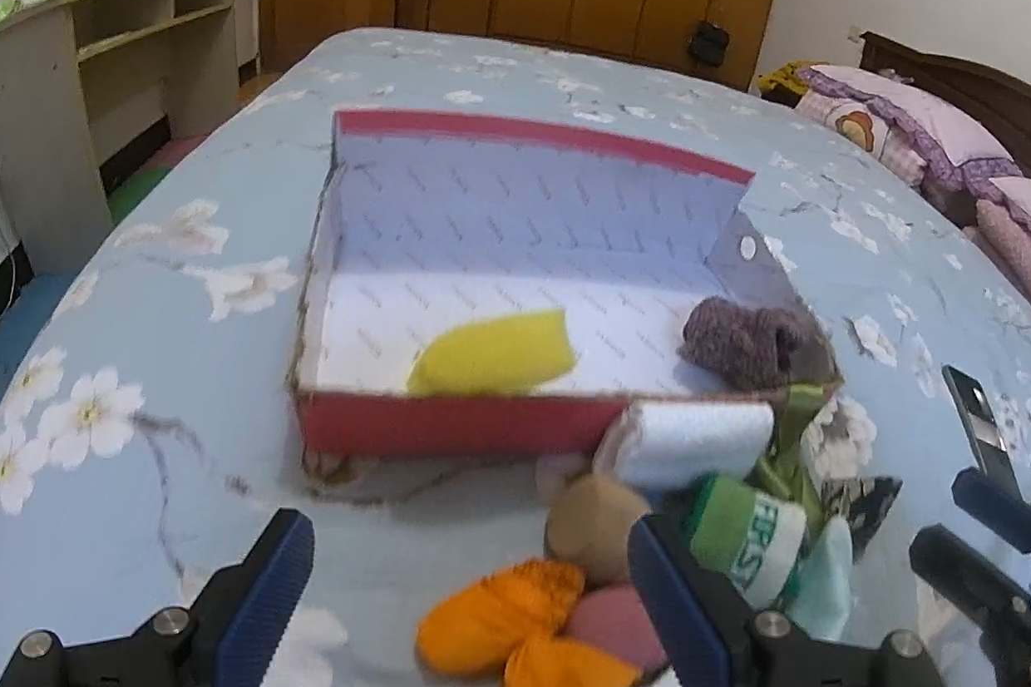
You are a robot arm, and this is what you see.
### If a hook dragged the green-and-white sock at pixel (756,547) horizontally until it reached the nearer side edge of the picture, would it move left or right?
right

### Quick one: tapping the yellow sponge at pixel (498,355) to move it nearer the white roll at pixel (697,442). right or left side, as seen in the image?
left

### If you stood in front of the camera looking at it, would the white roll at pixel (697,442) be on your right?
no

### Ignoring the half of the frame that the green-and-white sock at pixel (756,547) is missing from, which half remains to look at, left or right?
right

